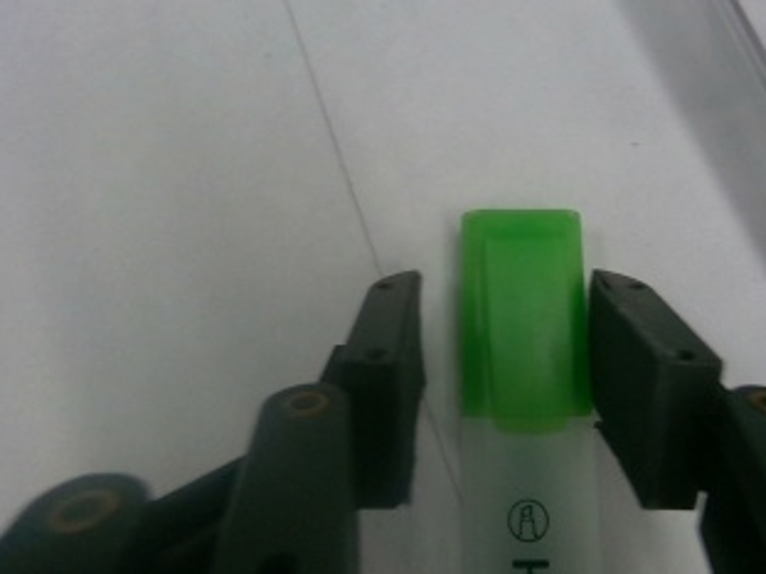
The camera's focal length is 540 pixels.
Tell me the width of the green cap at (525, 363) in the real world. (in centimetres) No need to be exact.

Roughly 2 centimetres.

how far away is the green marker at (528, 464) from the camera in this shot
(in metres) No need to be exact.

0.09 metres.

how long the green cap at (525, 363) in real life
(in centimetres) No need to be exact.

Around 4 centimetres, longest side.

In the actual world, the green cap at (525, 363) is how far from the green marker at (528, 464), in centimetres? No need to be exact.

Close to 2 centimetres.

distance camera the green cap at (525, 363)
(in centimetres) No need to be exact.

That's 10 centimetres.

